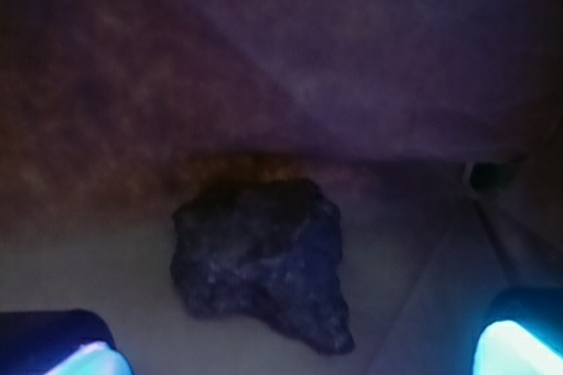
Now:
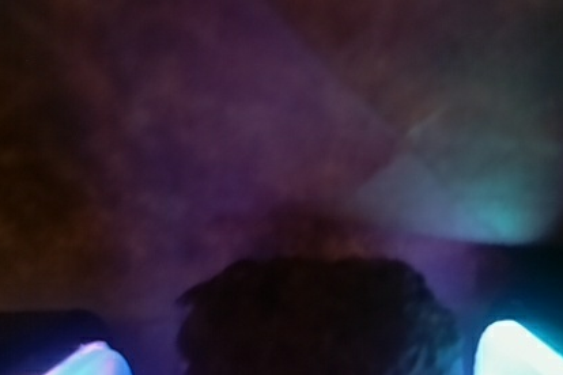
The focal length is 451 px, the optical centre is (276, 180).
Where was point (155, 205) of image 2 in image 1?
[150, 153]
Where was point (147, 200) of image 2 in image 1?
[144, 150]
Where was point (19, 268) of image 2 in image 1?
[50, 207]
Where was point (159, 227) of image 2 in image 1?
[152, 168]
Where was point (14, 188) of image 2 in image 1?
[52, 147]
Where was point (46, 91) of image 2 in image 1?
[84, 80]
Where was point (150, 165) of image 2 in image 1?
[147, 125]
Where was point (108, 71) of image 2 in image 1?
[125, 67]
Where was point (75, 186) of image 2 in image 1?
[95, 144]
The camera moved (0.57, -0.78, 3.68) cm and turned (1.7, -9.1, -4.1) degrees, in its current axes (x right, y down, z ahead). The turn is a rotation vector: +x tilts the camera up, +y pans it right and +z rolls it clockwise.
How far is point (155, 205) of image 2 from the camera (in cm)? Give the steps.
Same point in image 1: (150, 153)
Lens distortion: small
With the camera's turn undone = (150, 153) rotated by (-1.7, 9.1, 4.1) degrees = (226, 161)
Shift in x = 226 - 155 = 71 px
Pixels from centre = 226 - 276 = -50 px
Depth = (focal length * move right - pixels from centre * move ahead) / shift = (451 * 0.57 - (-50) * 3.68) / 71 = (257.07 - (-184)) / 71 = 441.07 / 71 = 6.2 cm
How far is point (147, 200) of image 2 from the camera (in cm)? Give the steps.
Same point in image 1: (144, 150)
Lens distortion: small
With the camera's turn undone = (144, 150) rotated by (-1.7, 9.1, 4.1) degrees = (221, 158)
Shift in x = 221 - 147 = 74 px
Pixels from centre = 221 - 276 = -55 px
Depth = (focal length * move right - pixels from centre * move ahead) / shift = (451 * 0.57 - (-55) * 3.68) / 74 = (257.07 - (-202.4)) / 74 = 459.47 / 74 = 6.2 cm
